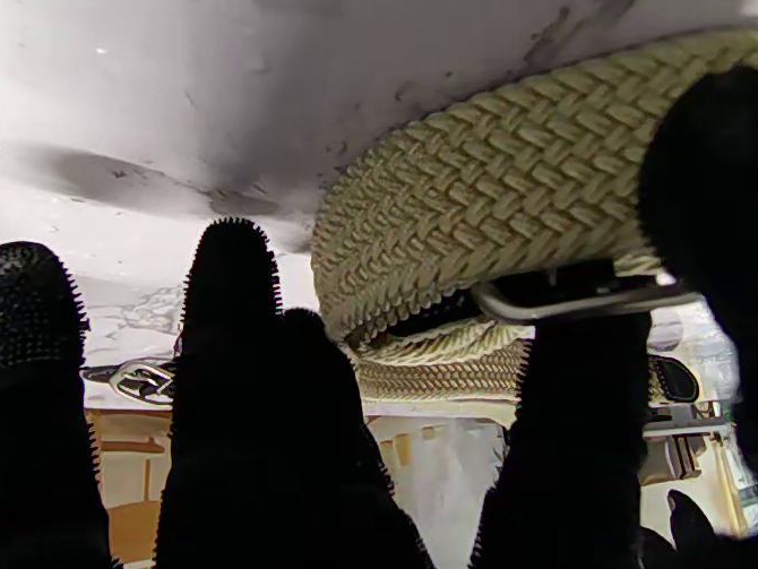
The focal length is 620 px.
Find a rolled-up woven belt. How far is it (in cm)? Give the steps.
Location: (490, 195)
Endpoints: (473, 96), (629, 274)
Apparent size = √((629 − 473)² + (274 − 96)²) = 237 px
Actual size ≈ 4.1 cm
Distance from the camera = focal length × actual size ÷ apparent size = 620 × 4.1 ÷ 237 = 10.7 cm
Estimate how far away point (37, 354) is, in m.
0.126
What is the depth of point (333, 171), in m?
0.138
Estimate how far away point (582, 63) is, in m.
0.102
